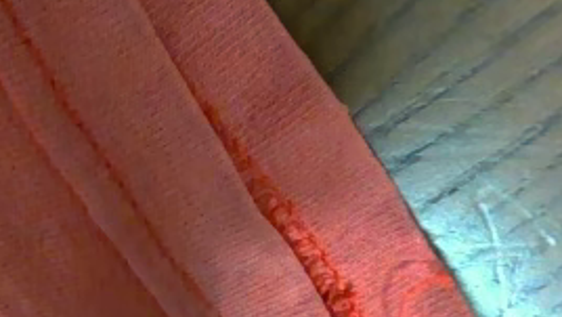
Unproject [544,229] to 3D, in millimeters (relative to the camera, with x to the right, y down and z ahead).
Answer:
(31, 9, 91)

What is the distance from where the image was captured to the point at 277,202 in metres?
0.085

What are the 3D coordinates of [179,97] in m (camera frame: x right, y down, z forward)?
(-0.012, -0.007, 0.079)

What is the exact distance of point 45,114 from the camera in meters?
0.079

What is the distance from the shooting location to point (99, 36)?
0.076m

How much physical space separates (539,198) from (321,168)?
0.026 metres

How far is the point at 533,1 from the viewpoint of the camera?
7.9 cm

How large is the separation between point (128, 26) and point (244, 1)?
1.3 centimetres

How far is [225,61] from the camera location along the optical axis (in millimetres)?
78

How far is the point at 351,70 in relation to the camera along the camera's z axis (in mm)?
80

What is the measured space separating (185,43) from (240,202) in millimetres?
21

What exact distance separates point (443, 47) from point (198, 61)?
27 millimetres

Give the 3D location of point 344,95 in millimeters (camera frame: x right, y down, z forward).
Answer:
(7, -7, 81)

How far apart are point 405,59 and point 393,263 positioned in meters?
0.026

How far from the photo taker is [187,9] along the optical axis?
0.247ft

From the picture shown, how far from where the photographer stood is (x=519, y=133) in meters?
0.085

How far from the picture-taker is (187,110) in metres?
0.080
